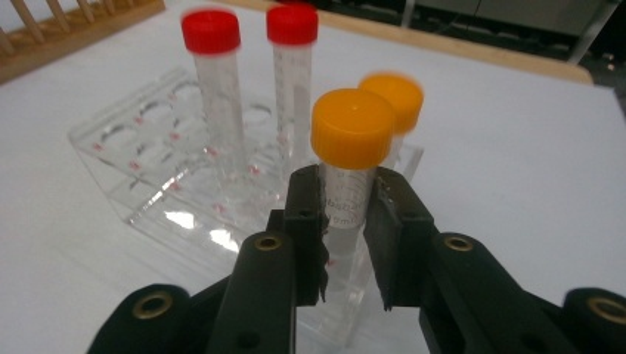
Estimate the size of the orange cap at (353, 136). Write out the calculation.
Real size ≈ 1.7 cm
Endpoints: (353, 89), (353, 168)
Size in pixels = 168 - 89 = 79 px
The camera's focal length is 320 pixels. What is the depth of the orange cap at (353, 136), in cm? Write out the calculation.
Depth = focal length × real size / size in pixels = 320 × 1.7 / 79 = 6.9 cm
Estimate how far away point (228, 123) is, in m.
0.143
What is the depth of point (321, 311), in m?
0.168
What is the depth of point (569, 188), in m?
0.235
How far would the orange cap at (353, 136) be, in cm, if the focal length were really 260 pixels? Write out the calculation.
Depth = focal length × real size / size in pixels = 260 × 1.7 / 79 = 5.6 cm
